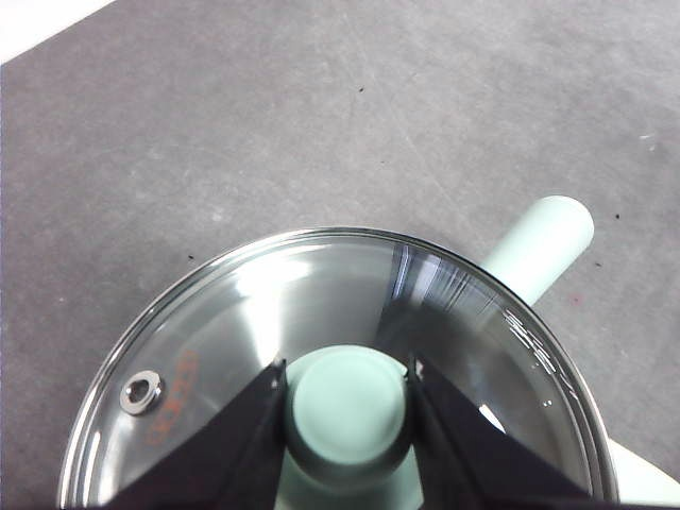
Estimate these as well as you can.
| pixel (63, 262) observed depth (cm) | 33.9 |
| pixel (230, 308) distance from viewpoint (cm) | 17.0 |
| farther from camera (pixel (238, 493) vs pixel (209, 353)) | pixel (209, 353) |
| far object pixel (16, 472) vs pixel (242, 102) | pixel (242, 102) |
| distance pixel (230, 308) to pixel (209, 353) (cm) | 1.7 |
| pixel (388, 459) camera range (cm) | 10.1 |
